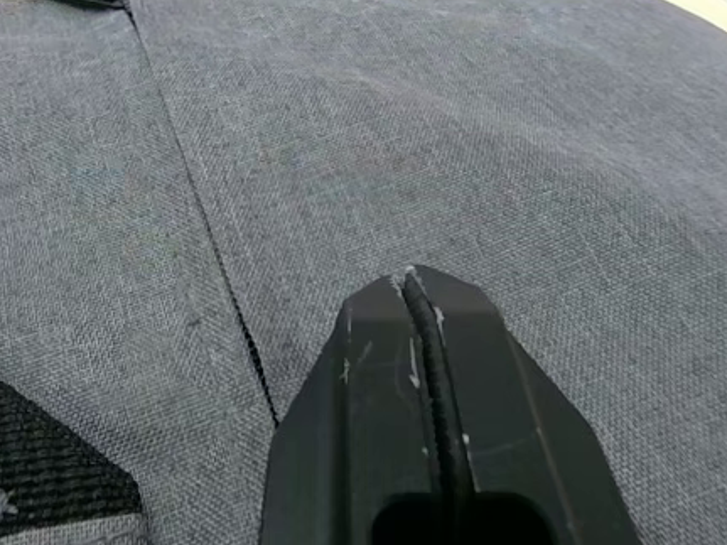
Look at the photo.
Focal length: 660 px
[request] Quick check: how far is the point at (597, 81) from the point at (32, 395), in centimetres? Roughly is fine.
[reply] Around 15 centimeters.
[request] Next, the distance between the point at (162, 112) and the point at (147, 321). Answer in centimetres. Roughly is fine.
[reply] Around 5 centimeters.
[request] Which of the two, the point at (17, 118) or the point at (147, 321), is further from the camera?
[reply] The point at (17, 118).
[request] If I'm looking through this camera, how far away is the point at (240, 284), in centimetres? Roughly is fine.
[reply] Around 11 centimeters.
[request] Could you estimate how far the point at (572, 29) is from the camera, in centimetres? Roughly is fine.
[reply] Around 19 centimeters.
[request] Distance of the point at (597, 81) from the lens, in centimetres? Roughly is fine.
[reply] Around 17 centimeters.
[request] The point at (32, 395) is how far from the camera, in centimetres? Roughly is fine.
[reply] Around 9 centimeters.
